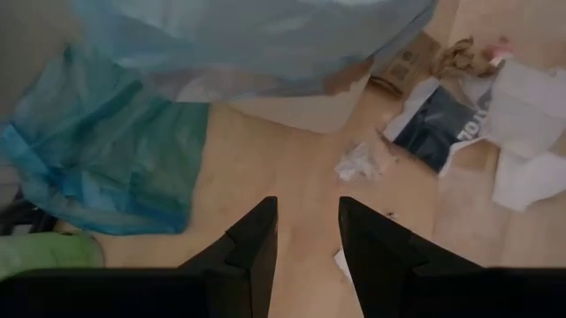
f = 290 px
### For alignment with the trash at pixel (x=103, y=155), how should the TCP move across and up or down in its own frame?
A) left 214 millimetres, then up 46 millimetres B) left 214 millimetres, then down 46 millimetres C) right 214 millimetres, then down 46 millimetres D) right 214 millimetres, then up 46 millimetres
B

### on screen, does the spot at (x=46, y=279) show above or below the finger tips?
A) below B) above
A

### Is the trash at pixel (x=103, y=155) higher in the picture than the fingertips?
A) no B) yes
B

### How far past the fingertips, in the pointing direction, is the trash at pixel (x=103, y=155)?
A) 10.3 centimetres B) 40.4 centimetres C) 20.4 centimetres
C

